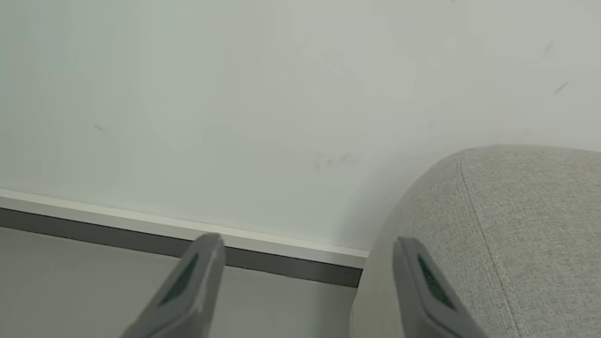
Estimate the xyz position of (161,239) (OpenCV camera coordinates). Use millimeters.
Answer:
(-201, 102, 616)

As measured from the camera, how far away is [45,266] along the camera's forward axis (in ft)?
1.886

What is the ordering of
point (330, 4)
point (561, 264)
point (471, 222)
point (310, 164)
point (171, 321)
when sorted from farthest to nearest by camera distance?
point (310, 164) > point (330, 4) > point (471, 222) > point (561, 264) > point (171, 321)

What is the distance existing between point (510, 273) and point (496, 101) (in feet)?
0.951

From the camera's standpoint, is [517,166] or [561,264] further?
[517,166]

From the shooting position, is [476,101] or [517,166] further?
[476,101]

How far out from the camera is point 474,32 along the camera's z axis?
0.436m

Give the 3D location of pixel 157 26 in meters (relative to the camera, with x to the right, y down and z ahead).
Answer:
(-0.148, -0.146, 0.465)

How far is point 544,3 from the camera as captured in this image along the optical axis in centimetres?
41.5

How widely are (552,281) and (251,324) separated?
1.369 feet

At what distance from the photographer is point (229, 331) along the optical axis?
53.4cm

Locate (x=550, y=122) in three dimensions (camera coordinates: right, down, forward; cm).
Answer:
(27.7, -5.2, 47.3)

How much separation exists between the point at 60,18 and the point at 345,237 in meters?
0.419

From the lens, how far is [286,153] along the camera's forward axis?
20.76 inches

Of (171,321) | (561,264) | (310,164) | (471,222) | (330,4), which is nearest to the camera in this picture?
(171,321)

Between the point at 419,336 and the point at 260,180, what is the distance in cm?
47.9

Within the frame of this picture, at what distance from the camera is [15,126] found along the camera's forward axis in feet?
1.783

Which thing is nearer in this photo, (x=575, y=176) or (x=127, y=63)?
(x=575, y=176)

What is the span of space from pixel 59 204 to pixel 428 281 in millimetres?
619

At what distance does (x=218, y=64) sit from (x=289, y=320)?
336mm

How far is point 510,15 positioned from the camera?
0.424m

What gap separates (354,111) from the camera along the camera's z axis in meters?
0.491

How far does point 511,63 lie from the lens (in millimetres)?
447
